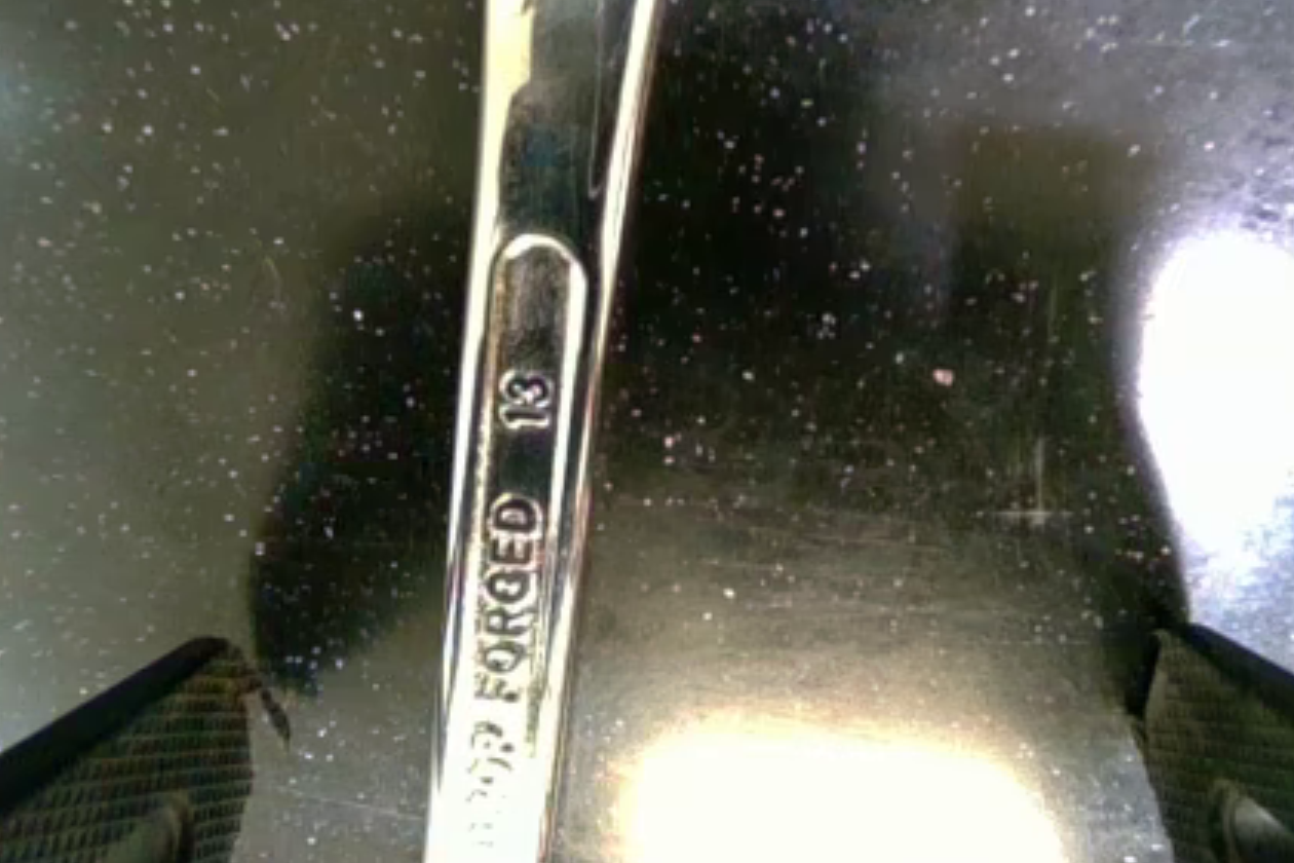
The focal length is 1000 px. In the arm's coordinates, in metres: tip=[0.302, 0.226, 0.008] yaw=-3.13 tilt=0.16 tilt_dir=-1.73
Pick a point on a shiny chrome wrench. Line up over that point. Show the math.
Shiny chrome wrench: at (531, 359)
Going straight down, the gripper lands at: (674, 692)
Error right in the image ~ -0.012 m
Error up in the image ~ 0.035 m
Image right, in the arm's axes = (cos(yaw), sin(yaw)) = (cos(-3.13), sin(-3.13)) = (-1.000, -0.012)
Image up, in the arm's axes = (-sin(yaw), cos(yaw)) = (0.012, -1.000)
Move = error right * image right + error up * image up = -0.012 * (-1.000, -0.012) + 0.035 * (0.012, -1.000) = (0.012, -0.035) m
New position = tip + move = (0.302, 0.226) + (0.012, -0.035) = (0.314, 0.191) m
Length of the move = sqrt(0.012**2 + (-0.035)**2) = 0.037 m
Already lined up (within 0.02 m)? 0.037 >= 0.02, so no
